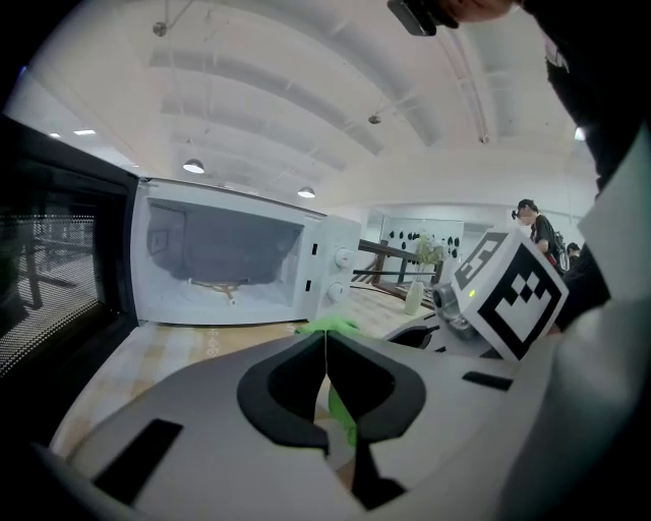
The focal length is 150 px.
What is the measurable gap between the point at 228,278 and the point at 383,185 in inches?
156.99

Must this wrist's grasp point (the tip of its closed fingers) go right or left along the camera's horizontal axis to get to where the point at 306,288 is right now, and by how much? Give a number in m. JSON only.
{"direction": "left", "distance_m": 0.047}

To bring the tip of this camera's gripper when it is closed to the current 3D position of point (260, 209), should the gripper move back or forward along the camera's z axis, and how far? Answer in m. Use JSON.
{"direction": "forward", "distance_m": 0.133}

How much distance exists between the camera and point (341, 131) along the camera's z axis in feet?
9.637

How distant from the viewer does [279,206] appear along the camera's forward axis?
258 millimetres

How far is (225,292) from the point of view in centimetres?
32.2

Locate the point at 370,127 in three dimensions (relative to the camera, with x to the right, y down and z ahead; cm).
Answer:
(99.7, -284.4, 267.9)

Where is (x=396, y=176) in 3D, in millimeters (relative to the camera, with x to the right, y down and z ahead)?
(1691, -1943, 3212)

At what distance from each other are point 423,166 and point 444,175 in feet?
1.688

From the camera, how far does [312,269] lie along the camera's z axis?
32.2cm

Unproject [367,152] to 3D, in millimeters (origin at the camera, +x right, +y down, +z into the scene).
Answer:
(1142, -2835, 3551)

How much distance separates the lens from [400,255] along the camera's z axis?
1.425 m

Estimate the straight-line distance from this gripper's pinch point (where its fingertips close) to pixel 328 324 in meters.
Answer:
0.035

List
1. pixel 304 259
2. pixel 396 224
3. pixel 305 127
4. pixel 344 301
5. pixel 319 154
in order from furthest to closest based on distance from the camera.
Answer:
pixel 396 224 > pixel 319 154 > pixel 305 127 > pixel 344 301 > pixel 304 259

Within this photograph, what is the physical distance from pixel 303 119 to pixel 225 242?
3895mm

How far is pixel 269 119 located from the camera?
2738 millimetres

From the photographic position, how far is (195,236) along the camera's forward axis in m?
0.372

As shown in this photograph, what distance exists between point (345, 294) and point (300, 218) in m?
0.181

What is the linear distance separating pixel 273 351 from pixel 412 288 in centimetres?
55.4

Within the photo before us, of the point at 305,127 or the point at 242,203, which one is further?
the point at 305,127

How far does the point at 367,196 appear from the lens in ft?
12.670

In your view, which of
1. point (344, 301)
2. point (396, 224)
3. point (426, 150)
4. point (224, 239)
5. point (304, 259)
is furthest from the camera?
point (396, 224)

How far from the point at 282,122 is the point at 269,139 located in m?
0.747

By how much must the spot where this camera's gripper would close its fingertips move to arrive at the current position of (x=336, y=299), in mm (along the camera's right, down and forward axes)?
(15, 32, 202)

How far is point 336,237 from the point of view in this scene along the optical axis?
30.3 cm

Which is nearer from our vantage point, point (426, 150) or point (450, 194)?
point (450, 194)

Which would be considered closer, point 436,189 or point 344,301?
point 344,301
